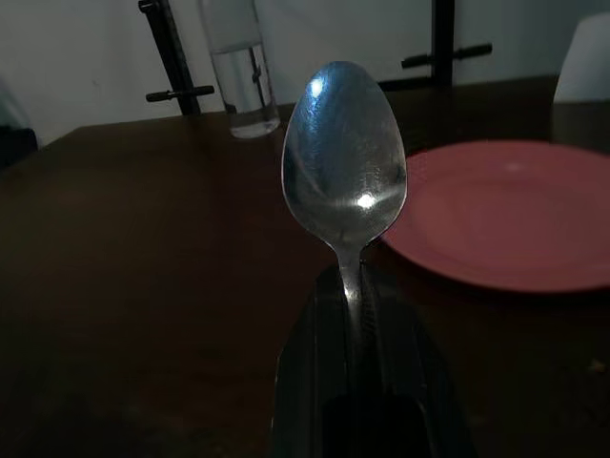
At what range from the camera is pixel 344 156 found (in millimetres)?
123

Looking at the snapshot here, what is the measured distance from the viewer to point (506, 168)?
33.7cm

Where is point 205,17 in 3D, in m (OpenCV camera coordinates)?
(-0.117, -0.240, 0.449)

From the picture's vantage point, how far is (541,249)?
0.25 metres

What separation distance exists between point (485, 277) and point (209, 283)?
188mm

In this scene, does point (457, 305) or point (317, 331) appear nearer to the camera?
point (317, 331)

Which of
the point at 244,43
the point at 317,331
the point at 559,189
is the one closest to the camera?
the point at 317,331

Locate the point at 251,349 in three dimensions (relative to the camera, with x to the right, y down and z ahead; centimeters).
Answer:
(-3.2, 7.4, 22.8)

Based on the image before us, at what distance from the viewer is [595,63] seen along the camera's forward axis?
0.44 m

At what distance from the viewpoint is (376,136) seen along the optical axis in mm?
125

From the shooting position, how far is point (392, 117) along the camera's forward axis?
0.421 feet

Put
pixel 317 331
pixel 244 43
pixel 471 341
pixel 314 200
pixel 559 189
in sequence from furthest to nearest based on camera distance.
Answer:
pixel 244 43 → pixel 559 189 → pixel 471 341 → pixel 314 200 → pixel 317 331

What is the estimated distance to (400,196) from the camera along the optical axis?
0.401 ft

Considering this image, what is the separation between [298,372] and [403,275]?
19.5 cm

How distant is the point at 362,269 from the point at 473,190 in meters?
0.25

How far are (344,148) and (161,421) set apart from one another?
0.557 feet

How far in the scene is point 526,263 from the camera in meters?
0.24

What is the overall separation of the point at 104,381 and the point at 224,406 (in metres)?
0.08

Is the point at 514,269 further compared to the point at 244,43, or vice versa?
the point at 244,43

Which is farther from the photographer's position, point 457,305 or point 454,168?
point 454,168

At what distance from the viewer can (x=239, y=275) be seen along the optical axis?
290 millimetres

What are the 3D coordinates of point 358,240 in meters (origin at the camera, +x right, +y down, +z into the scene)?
(0.016, 0.005, 0.114)

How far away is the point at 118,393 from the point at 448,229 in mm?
237
